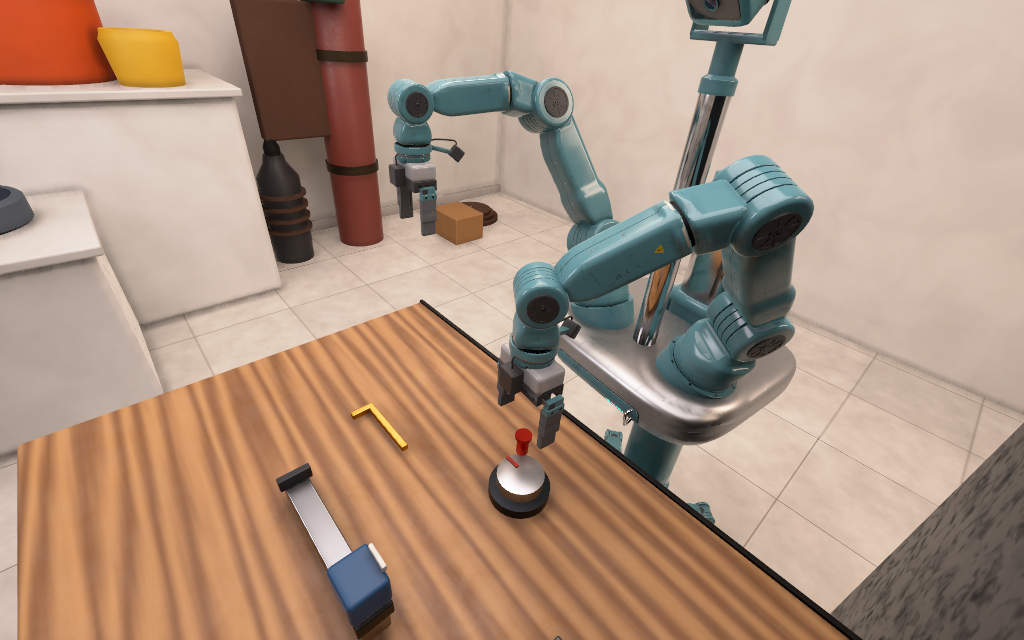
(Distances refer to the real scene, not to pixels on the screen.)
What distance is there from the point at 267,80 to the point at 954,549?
3.382 meters

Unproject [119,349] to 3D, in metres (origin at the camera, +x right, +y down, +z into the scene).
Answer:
(-1.589, 0.119, 1.784)

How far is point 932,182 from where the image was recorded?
227.1 cm

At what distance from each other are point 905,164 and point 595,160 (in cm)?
204.8

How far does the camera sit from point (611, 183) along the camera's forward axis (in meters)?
3.710

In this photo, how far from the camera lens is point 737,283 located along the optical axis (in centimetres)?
64.1

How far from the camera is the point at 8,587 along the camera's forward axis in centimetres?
133.2

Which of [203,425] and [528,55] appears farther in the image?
[528,55]

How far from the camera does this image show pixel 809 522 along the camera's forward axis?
1.698 meters

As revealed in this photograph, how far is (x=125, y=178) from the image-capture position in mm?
2090

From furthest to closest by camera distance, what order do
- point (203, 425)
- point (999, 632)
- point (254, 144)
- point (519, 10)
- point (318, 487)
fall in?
point (519, 10) → point (254, 144) → point (203, 425) → point (318, 487) → point (999, 632)

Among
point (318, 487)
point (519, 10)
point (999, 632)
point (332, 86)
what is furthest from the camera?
point (519, 10)

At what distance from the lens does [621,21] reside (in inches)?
125.72

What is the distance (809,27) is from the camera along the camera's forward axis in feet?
7.970

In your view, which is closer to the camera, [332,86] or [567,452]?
[567,452]

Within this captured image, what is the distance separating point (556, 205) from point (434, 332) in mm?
3436

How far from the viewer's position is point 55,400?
1.717 m

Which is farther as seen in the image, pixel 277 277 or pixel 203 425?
pixel 277 277

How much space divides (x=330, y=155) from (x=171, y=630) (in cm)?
310.3

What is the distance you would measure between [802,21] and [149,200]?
3581 mm

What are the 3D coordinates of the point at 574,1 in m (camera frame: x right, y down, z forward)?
(0.484, -2.468, 3.414)

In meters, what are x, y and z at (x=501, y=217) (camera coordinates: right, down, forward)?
(-0.099, -0.969, 4.164)

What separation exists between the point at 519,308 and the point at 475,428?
14.40 inches
